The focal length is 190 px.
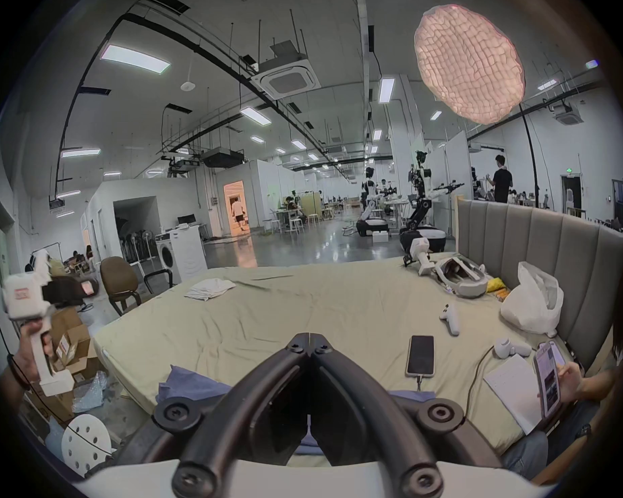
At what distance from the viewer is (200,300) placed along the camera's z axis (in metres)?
0.895

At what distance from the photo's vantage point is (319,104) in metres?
6.169

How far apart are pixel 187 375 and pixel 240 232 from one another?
7758 millimetres

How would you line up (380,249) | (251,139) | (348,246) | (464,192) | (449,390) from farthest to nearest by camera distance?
(251,139), (348,246), (380,249), (464,192), (449,390)

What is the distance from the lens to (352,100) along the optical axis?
5.795 metres

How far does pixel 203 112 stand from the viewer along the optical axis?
504.1 centimetres

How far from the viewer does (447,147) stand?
8.140 ft

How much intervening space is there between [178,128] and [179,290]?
316.49 inches

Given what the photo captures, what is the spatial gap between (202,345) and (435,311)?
82.0 cm

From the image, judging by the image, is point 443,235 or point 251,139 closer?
point 443,235

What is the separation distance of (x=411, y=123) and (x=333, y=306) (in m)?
6.656

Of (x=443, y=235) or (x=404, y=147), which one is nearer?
(x=443, y=235)

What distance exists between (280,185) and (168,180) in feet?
15.365

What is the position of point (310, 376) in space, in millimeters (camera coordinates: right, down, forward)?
(-1, 65, 85)

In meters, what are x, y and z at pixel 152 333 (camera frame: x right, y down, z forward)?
(-0.695, 0.365, 0.589)

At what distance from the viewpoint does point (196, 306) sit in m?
0.834

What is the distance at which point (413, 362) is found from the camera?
1.253ft

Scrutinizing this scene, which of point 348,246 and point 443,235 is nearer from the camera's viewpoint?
point 443,235

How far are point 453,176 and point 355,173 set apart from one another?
17.082 ft

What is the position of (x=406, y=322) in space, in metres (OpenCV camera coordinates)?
(0.310, 0.240, 0.549)

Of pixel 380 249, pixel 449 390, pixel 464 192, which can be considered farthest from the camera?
pixel 380 249

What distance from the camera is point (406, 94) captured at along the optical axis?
4444 mm

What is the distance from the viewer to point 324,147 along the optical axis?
7640 mm
